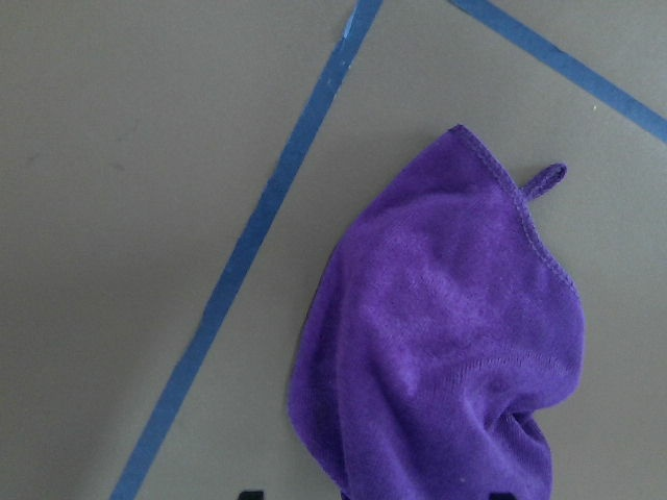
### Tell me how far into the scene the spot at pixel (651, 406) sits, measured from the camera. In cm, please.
Around 26.4 cm.

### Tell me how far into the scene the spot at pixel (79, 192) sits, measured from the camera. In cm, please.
Around 20.1 cm.

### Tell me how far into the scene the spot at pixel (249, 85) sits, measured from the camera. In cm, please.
Around 20.9 cm.

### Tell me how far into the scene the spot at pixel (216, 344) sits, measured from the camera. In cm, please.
Around 21.8 cm.

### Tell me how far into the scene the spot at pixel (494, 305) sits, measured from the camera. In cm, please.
Around 21.8 cm.

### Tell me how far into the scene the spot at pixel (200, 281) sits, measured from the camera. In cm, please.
Around 21.4 cm.

